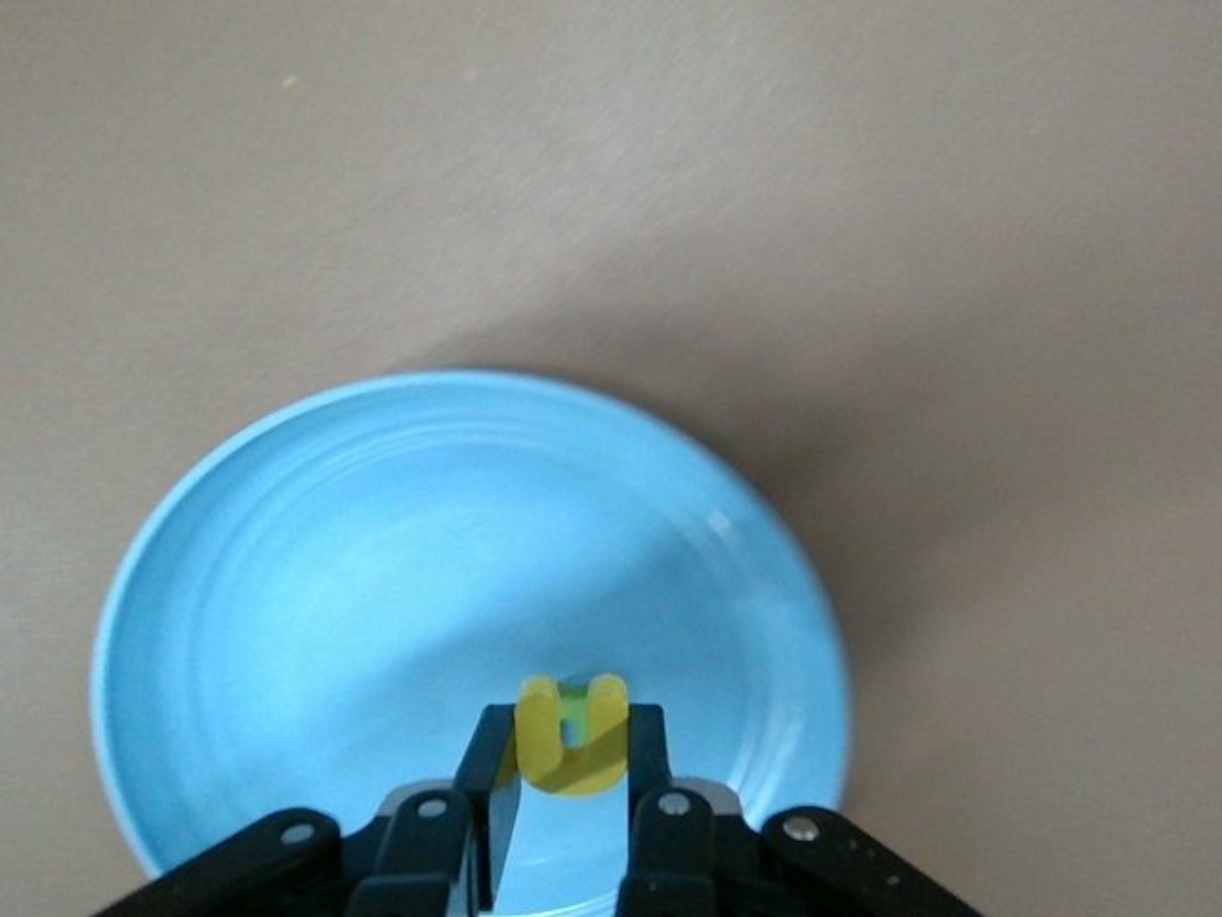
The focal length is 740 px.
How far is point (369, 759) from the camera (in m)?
0.216
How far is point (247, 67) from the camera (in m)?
0.179
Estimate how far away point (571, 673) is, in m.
0.210
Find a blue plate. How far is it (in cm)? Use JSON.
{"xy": [417, 543], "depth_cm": 20.2}
